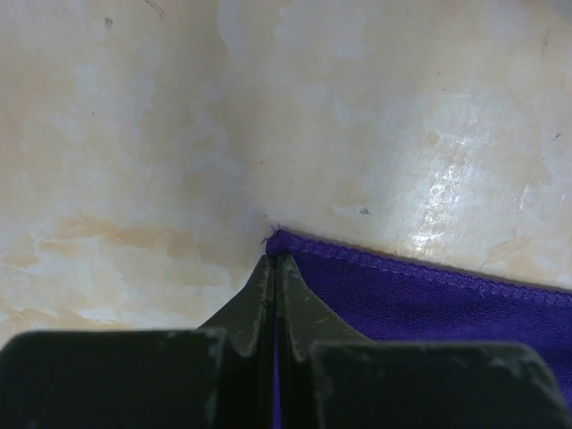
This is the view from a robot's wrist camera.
Along the camera's viewing axis, the surface at 50,130 is 13.0 centimetres out.
In this image, the depth of the surface at 171,284 is roughly 15.7 centimetres.
The scene depth at the surface at 199,306 is 16.2 centimetres.
The 3D distance between the surface at 475,316 and the surface at 442,124 comes to 8.2 centimetres.
The camera is separated from the surface at 475,316 by 15.8 centimetres.
